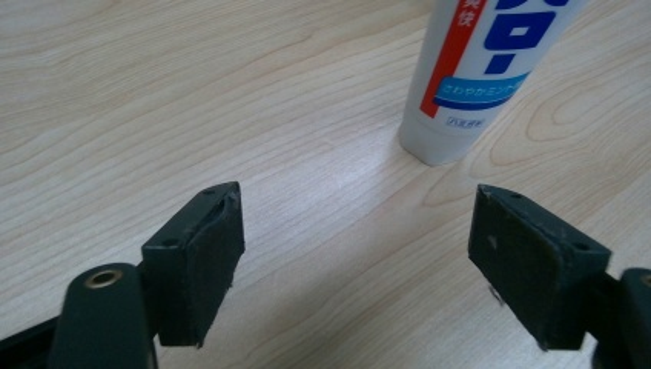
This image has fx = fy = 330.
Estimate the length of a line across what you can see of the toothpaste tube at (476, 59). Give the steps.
Real span ≈ 4.1 cm
Endpoints: (429, 23), (515, 90)
Apparent span = sqrt((515 - 429)^2 + (90 - 23)^2) = 109 px
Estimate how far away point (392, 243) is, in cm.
14.4
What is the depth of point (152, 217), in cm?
14.4
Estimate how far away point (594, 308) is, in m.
0.064
